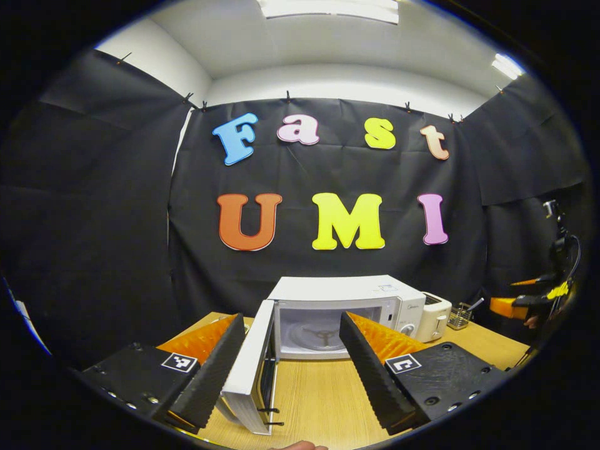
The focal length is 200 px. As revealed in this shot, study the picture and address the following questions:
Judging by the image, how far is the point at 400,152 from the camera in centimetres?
95.4

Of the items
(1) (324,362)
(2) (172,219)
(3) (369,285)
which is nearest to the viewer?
(1) (324,362)

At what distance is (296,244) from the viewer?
2.926ft

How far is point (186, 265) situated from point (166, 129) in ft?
2.70

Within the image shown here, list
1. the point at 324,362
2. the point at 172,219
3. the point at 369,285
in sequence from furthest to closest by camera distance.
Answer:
the point at 172,219 > the point at 369,285 > the point at 324,362

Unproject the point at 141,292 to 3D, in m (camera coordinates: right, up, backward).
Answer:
(-0.701, -0.335, -0.628)

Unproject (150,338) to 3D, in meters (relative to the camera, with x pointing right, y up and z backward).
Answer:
(-0.707, -0.605, -0.587)

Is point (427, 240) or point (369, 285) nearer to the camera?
point (369, 285)

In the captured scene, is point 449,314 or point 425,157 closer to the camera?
point 449,314

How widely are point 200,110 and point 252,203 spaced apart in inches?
31.81

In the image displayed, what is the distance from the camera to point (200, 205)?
88.6cm

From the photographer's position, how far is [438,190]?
88.7 centimetres

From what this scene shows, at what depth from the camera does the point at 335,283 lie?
23.84 inches

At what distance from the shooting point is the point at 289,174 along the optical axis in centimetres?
93.5

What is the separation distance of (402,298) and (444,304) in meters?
0.24

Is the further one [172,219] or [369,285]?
[172,219]

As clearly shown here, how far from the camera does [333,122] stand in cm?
96.5

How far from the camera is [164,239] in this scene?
793mm

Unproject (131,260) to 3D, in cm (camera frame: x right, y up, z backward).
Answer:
(-71.4, -17.0, -61.0)

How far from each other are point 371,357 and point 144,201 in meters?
0.98

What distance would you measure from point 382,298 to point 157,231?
0.94m

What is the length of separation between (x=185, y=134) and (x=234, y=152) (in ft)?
1.18

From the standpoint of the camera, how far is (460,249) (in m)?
0.83
